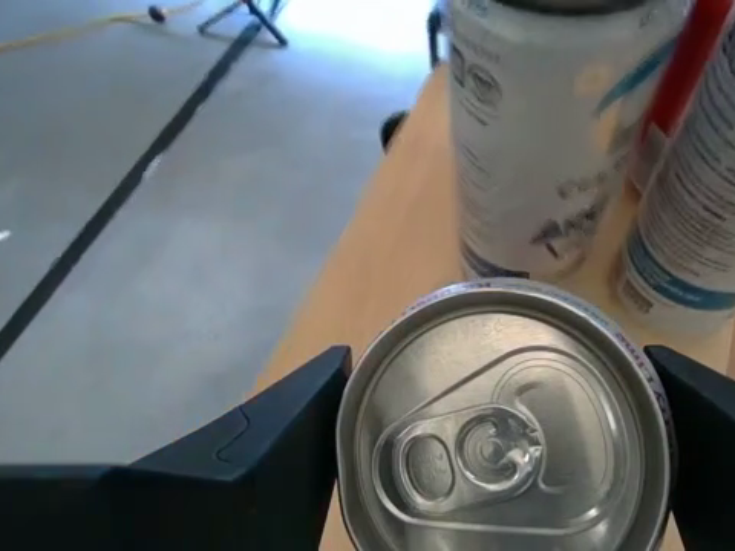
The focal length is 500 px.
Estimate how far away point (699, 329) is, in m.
0.207
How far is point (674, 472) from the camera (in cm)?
7.6
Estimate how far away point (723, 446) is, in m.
0.067
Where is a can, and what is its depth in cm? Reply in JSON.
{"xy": [506, 433], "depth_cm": 8.2}
